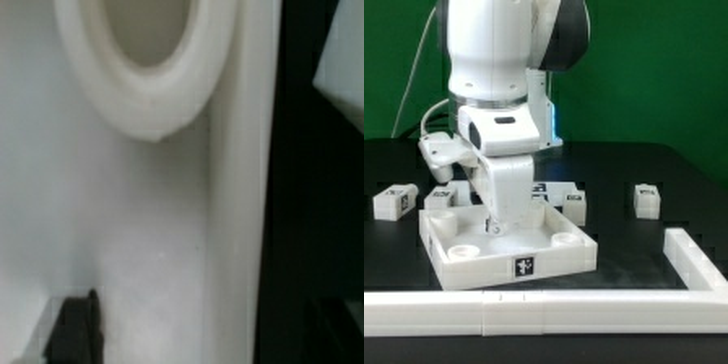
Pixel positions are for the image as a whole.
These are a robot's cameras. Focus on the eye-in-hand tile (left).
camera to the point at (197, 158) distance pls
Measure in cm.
8.3
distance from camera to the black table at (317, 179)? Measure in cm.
9.6
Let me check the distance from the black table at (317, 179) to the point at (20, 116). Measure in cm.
9.9
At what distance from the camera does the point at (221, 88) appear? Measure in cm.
7.9
